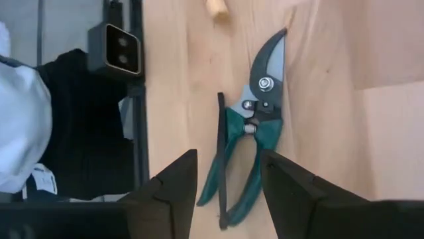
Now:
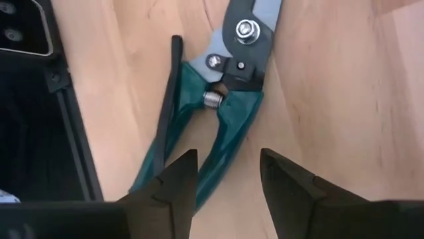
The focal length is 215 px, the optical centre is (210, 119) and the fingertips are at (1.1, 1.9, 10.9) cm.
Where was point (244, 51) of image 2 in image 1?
[266, 96]
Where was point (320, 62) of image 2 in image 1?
[317, 110]
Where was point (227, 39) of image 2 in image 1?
[253, 90]
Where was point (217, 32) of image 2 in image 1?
[246, 87]
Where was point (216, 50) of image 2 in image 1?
[248, 97]
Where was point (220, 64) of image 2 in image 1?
[251, 106]
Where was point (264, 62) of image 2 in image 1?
[279, 101]
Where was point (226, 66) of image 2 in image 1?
[256, 106]
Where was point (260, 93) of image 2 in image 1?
[281, 120]
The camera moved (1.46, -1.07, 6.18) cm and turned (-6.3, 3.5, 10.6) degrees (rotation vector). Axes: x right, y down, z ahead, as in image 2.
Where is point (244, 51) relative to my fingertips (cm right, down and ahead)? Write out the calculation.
In image 1: (266, 96)
Lens distortion: small, but the point shifts too little to triangulate reliably
Depth ≈ 10.8 cm
Right of the camera = (x - centre x) · depth / focal length = (244 - 210) · 10.8 / 215 = 1.7 cm
Down from the camera = (y - centre y) · depth / focal length = (51 - 119) · 10.8 / 215 = -3.4 cm
From the fingertips = (right, down, depth) - fingertips = (1.7, -3.4, 10.8) - (1.1, 1.9, 10.9) = (0.6, -5.3, -0.1) cm
Would closing now pinch that exact spot? no
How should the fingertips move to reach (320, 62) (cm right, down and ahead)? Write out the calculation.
In image 1: (317, 110)
Lens distortion: small
Without the rotation = (317, 110) rotated by (6.3, -3.5, -10.6) degrees = (297, 69)
Shift in x = 297 - 320 = -23 px
Pixels from centre = 297 - 210 = 87 px
Depth = (focal length · move right - pixels from centre · move ahead) / shift = (215 · 1.46 - 87 · 6.18) / (-23) = (313.9 - 537.66) / (-23) = -223.76 / (-23) = 9.7 cm
Right of the camera = (x - centre x) · depth / focal length = (320 - 210) · 9.7 / 215 = 5.0 cm
Down from the camera = (y - centre y) · depth / focal length = (62 - 119) · 9.7 / 215 = -2.6 cm
From the fingertips = (right, down, depth) - fingertips = (5.0, -2.6, 9.7) - (1.1, 1.9, 10.9) = (3.9, -4.5, -1.2) cm
Would closing now pinch that exact spot? no
